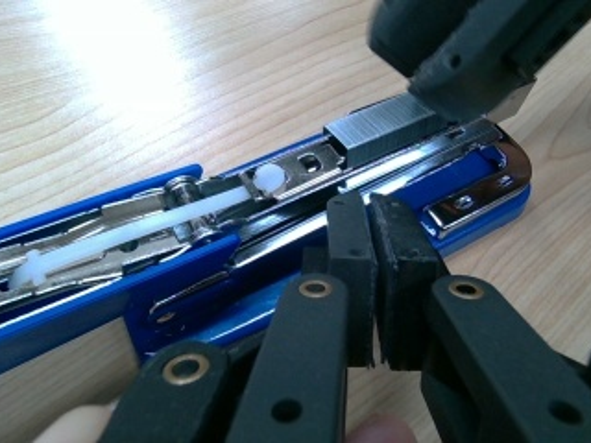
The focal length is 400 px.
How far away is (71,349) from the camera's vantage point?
0.350 feet

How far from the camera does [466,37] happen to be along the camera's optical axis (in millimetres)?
82

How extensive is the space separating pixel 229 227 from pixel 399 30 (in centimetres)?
6.4

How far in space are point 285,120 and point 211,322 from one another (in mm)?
87

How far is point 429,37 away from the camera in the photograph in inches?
4.00

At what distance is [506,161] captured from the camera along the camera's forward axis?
12.6 centimetres

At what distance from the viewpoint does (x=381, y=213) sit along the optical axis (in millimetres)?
79

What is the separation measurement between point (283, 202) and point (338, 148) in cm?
2.2

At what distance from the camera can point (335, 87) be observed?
6.65 inches

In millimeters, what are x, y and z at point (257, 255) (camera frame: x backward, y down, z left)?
(-100, 8, 9)

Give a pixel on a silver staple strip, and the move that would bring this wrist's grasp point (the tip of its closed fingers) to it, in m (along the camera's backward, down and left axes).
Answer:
(381,130), offset (0.004, -0.027, -0.005)

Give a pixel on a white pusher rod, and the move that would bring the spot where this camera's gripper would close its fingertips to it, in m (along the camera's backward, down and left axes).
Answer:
(163, 216), offset (0.018, -0.003, 0.048)

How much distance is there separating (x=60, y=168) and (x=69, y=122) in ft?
0.07

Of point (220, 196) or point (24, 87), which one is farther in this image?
point (24, 87)

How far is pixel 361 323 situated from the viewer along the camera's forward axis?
6.1 cm

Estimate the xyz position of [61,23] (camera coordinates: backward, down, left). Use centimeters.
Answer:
(-18.8, -9.0, 10.5)

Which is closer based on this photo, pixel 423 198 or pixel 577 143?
pixel 423 198

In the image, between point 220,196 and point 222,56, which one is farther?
point 222,56

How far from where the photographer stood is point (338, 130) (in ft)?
0.35
